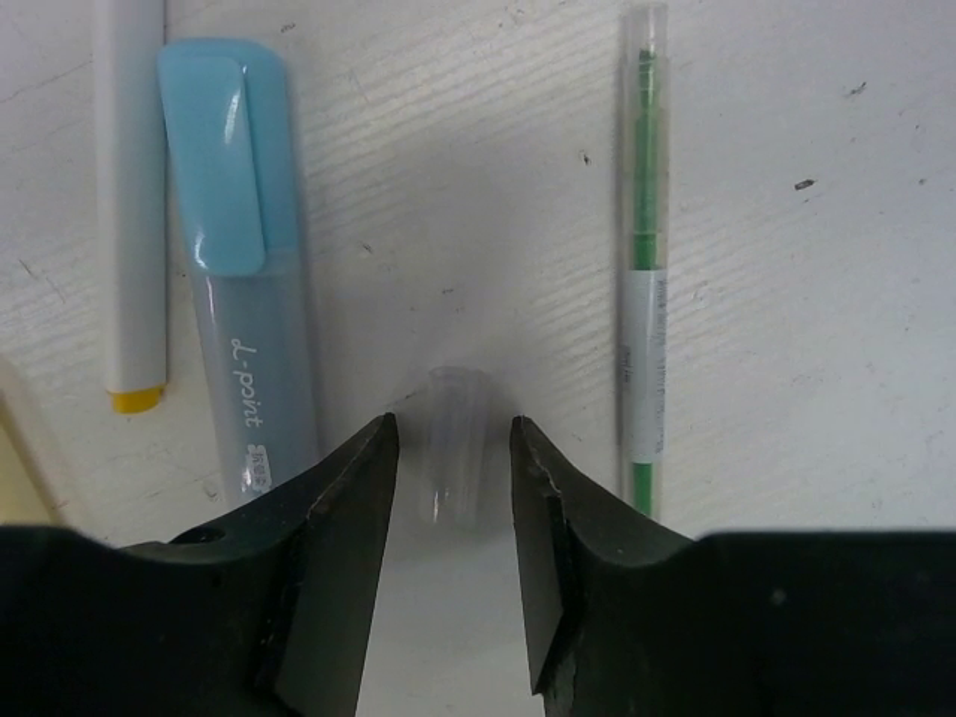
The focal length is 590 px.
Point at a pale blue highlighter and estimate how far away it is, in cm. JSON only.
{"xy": [220, 85], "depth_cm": 10.8}
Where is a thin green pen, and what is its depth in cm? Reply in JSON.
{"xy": [646, 45], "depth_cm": 12.4}
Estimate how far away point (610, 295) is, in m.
0.141
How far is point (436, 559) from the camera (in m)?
0.163
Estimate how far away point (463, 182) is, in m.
0.131
